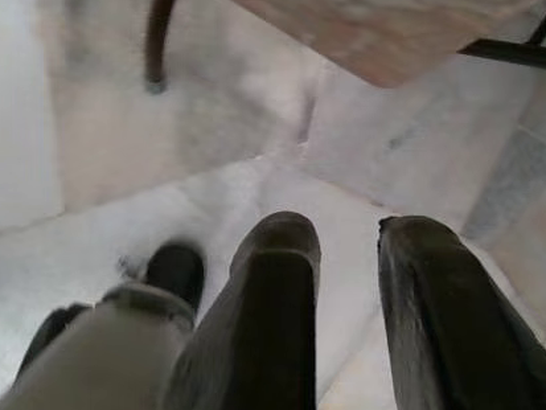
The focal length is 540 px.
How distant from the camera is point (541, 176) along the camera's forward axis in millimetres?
680

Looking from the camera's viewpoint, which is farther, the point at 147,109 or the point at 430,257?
the point at 147,109

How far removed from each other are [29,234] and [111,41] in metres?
0.239

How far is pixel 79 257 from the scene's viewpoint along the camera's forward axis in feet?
2.079

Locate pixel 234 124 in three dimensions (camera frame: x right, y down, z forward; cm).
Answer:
(-4.4, -9.6, 63.8)

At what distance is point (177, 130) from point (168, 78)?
0.060m

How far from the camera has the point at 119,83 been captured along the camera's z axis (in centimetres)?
62.6

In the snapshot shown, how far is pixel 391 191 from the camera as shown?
65.7 cm

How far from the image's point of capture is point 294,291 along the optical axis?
73 millimetres

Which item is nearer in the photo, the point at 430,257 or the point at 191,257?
the point at 430,257

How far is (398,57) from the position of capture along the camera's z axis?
0.334 metres

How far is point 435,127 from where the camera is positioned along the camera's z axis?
66.1 cm

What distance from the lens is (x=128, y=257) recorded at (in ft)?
2.091

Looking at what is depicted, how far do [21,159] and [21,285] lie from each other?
5.60 inches

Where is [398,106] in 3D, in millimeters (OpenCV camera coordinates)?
(158, -125, 656)

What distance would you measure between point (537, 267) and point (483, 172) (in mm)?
148

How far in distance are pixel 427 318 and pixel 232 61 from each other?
1.971ft

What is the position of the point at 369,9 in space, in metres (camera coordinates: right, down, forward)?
(0.055, -0.111, 0.295)

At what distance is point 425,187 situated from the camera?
2.166 feet
